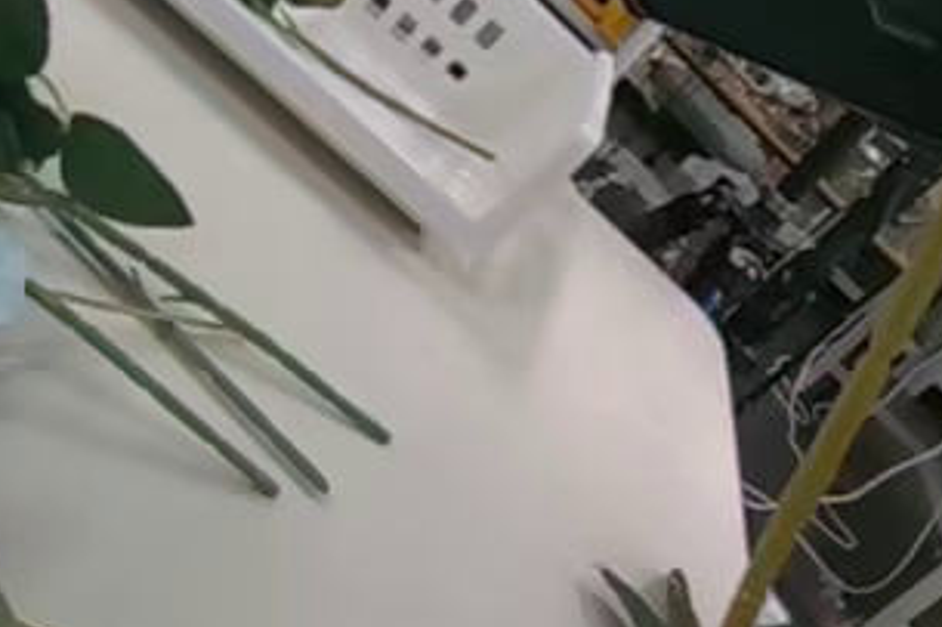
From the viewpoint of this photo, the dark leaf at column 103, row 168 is 435 mm away.
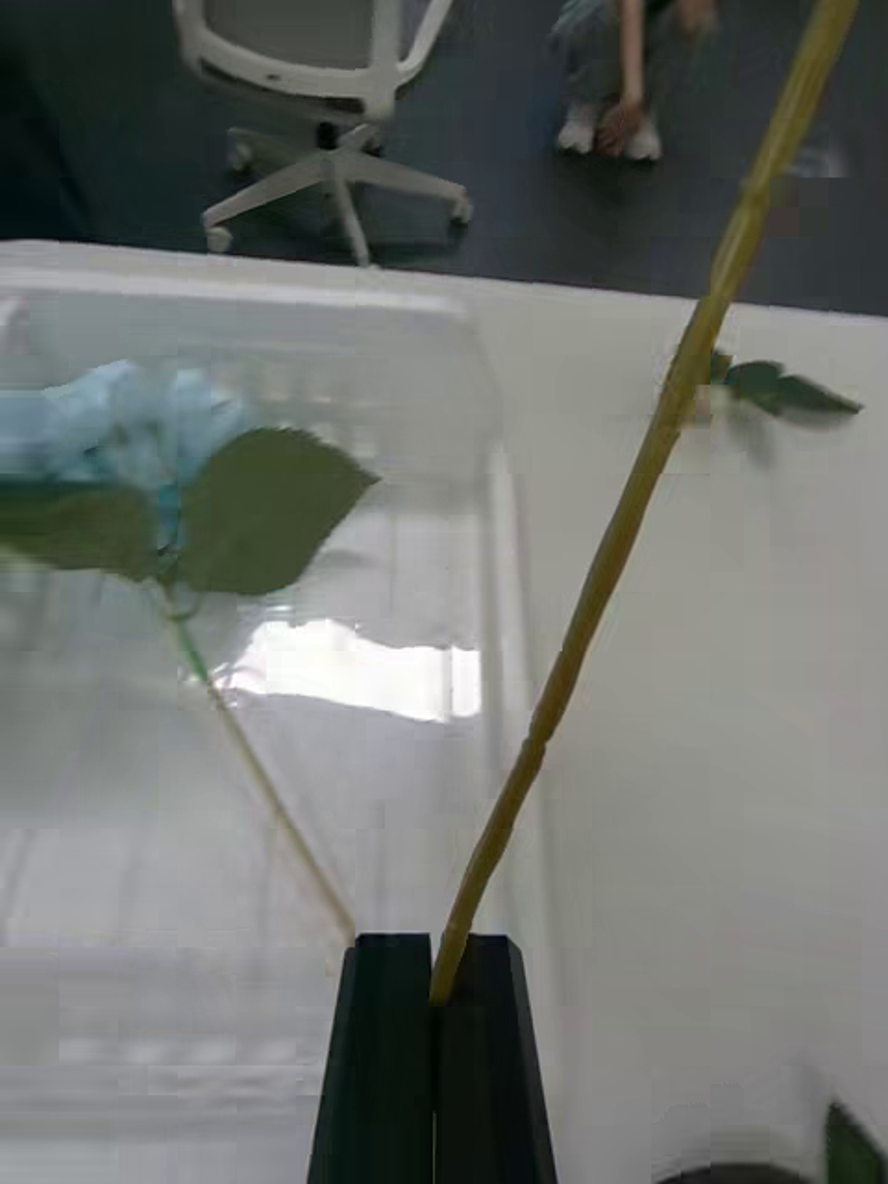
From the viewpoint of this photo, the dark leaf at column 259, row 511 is 370 mm away.
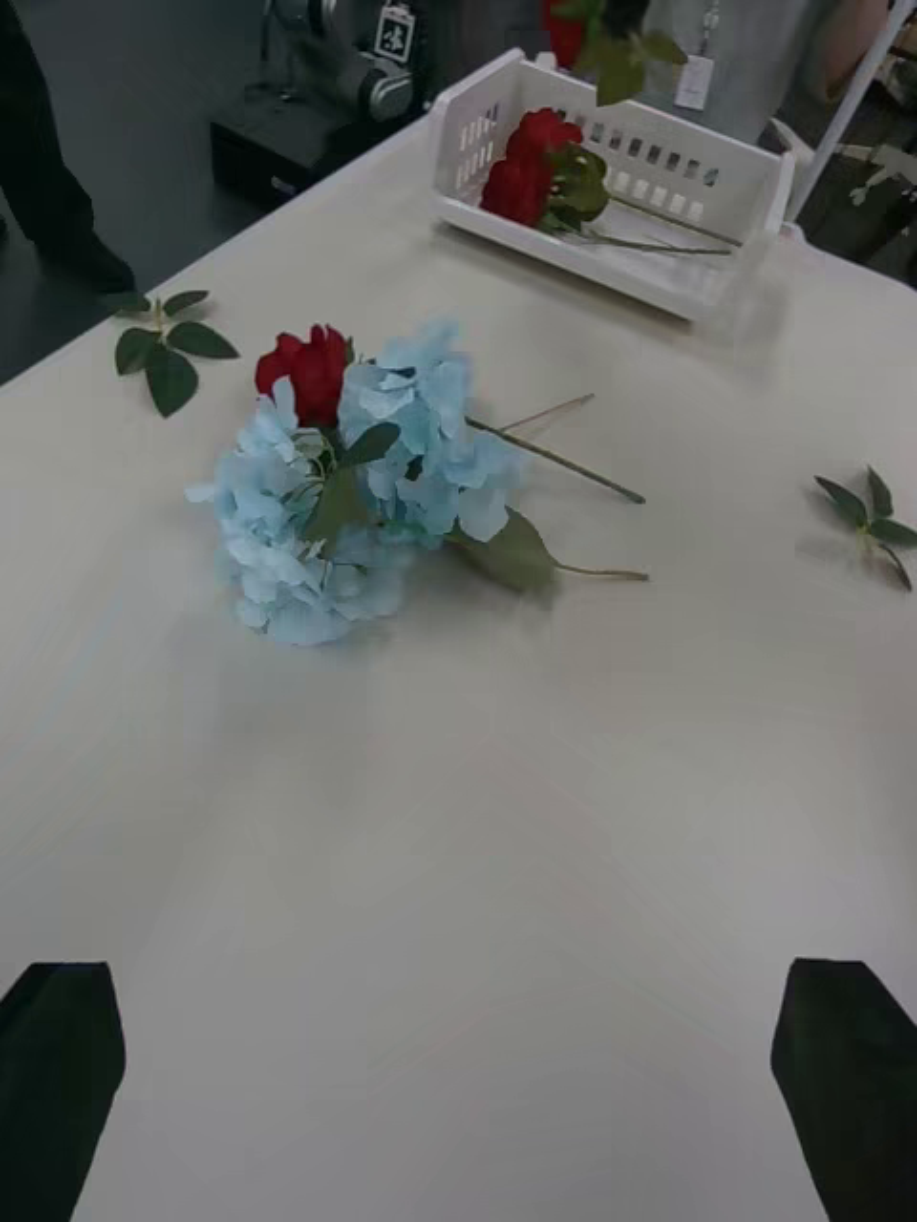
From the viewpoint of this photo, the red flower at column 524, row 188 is 779 mm away.
